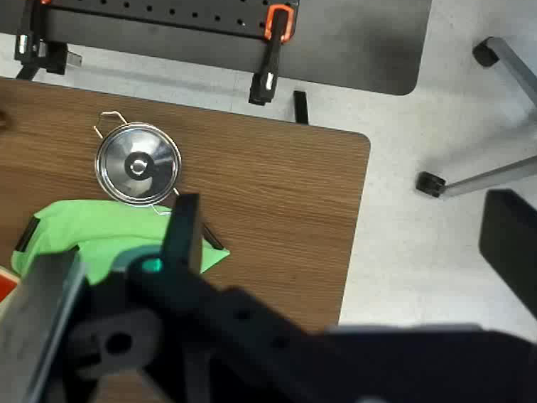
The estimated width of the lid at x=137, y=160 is one hundred two millimetres.
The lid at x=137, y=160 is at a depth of six hundred thirty-six millimetres.
